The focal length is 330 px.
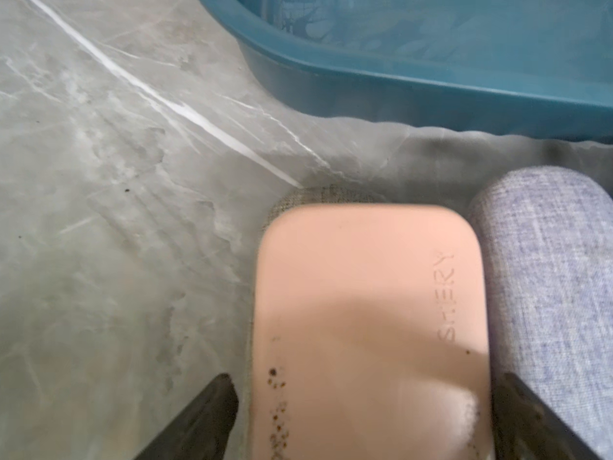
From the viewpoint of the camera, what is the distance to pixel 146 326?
15.8 cm

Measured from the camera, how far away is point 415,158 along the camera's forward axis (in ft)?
0.544

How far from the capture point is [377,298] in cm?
8.3

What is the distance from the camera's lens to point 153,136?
168 millimetres

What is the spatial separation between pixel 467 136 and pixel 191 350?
169mm

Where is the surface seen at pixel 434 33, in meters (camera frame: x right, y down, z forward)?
(0.073, -0.104, 0.170)

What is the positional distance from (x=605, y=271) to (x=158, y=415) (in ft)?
0.583

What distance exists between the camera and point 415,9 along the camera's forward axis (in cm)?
17.1

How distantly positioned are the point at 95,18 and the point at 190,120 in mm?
67

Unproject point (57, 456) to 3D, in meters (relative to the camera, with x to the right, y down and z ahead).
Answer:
(-0.094, 0.082, 0.152)

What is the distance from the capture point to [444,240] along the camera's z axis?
8.4cm

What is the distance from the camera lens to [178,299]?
159mm

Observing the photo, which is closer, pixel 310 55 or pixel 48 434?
pixel 310 55

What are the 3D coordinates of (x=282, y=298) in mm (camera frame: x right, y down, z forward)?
(-5, 16, 85)

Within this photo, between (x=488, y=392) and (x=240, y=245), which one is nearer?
(x=488, y=392)

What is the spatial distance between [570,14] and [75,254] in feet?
0.962

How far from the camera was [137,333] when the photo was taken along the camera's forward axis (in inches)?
6.19

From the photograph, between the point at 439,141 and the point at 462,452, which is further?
the point at 439,141

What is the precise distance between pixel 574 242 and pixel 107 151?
0.640 feet

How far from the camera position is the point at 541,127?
131 millimetres

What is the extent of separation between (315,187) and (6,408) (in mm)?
147
